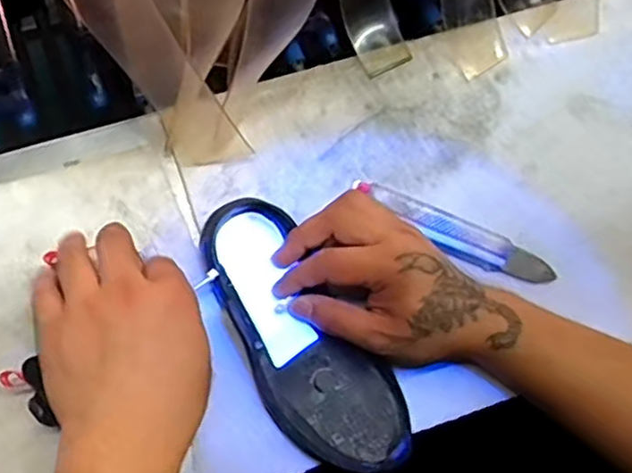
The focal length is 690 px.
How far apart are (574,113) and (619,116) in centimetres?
3.8

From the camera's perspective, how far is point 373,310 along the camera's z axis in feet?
1.584

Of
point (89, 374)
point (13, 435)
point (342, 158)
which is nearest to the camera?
point (89, 374)

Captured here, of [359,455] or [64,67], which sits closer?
[359,455]

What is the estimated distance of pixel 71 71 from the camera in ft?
1.918

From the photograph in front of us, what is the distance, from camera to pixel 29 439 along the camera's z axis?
1.493ft

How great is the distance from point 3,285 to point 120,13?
22.1 cm

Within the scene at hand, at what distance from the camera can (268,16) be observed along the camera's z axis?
0.437m

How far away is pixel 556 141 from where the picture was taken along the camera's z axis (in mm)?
599

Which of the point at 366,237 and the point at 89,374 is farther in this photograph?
the point at 366,237

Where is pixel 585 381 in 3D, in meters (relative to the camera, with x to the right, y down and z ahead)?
(0.174, 0.095, 0.470)

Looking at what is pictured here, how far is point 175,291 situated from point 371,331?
5.77 inches

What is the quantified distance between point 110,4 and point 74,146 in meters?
0.170

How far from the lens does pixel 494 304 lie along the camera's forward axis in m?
0.481

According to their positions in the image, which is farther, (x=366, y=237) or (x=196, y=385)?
(x=366, y=237)

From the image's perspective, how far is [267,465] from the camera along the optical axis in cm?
48.2

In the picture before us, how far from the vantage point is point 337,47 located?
63.9 centimetres

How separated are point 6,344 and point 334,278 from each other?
240mm

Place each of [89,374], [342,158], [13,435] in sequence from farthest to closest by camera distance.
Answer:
[342,158]
[13,435]
[89,374]

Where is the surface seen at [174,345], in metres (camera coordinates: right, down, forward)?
(-0.077, 0.060, 0.368)

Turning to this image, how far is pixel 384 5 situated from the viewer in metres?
0.589

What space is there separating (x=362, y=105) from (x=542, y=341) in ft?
0.765

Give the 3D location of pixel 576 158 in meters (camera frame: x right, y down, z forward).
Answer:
(0.214, -0.065, 0.598)
